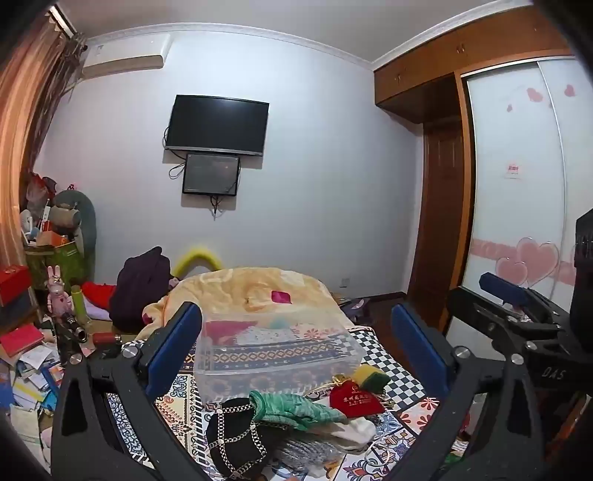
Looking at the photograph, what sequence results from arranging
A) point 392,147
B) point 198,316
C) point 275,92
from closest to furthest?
point 198,316 → point 275,92 → point 392,147

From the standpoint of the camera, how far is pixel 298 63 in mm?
1603

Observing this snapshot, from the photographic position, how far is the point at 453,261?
5.832ft

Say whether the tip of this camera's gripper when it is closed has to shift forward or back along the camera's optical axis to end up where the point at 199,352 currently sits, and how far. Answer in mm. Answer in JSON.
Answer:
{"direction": "forward", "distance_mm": 147}

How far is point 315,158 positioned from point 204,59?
52.20 inches

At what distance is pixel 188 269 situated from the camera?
157.4 cm

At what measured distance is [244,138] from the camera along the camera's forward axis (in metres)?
1.523

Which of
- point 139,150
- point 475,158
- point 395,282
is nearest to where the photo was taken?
point 475,158

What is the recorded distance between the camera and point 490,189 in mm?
984

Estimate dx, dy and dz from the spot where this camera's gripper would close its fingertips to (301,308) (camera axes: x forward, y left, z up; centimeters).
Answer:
(74.5, -2.0, -24.1)

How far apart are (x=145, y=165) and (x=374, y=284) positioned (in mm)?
2372

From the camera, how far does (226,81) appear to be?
1439 mm

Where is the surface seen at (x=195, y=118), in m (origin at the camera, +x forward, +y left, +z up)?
(1.366, 0.733, 0.868)

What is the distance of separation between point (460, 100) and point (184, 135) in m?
1.954

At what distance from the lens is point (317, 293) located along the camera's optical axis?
40.28 inches

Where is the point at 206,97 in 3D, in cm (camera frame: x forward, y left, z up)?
(135.7, 67.3, 105.1)

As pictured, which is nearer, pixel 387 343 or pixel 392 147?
pixel 387 343

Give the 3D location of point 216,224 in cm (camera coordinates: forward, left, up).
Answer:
(162.8, 59.9, 10.5)

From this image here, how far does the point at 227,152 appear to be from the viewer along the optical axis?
4.978ft

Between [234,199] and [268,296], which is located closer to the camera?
[268,296]

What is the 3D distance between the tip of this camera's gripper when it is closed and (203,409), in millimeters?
276

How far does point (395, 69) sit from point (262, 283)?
2.191 metres

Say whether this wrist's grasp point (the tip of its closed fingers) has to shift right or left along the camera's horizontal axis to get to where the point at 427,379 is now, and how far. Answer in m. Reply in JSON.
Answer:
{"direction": "right", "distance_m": 0.056}

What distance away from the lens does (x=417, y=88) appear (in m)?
1.405

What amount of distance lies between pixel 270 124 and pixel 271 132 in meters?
0.071

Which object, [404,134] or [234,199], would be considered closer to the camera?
[234,199]

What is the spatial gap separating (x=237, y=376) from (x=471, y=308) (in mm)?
277
